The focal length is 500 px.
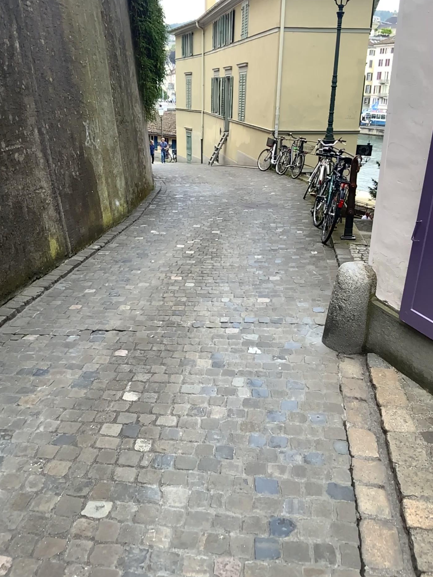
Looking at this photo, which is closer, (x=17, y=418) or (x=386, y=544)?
(x=386, y=544)

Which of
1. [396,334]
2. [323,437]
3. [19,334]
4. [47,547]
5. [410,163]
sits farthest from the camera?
[19,334]

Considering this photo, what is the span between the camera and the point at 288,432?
242cm

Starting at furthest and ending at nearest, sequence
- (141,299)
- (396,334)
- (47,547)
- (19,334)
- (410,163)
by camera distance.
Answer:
(141,299)
(19,334)
(396,334)
(410,163)
(47,547)

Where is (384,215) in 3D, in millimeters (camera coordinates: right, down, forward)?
(958, -420, 2846)

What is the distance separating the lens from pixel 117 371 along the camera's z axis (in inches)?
118

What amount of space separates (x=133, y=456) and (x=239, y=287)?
2332 millimetres

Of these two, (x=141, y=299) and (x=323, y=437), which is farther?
(x=141, y=299)

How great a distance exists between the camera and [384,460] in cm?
220

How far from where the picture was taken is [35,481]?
209 centimetres

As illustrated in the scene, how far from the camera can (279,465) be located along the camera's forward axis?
2.20m

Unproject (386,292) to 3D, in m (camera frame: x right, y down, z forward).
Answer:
(1.00, 0.02, 2.92)

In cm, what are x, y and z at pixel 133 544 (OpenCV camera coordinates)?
(-29, 91, 179)

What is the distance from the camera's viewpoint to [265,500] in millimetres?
2003

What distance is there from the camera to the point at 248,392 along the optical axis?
2.76m

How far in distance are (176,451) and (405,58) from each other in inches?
90.4

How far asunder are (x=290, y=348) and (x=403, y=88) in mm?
1660

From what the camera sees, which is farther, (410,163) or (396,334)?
(396,334)

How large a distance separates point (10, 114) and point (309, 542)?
153 inches

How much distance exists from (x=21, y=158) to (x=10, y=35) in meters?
1.03

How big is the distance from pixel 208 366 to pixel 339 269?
105cm

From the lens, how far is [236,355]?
3178mm

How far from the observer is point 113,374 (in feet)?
9.69
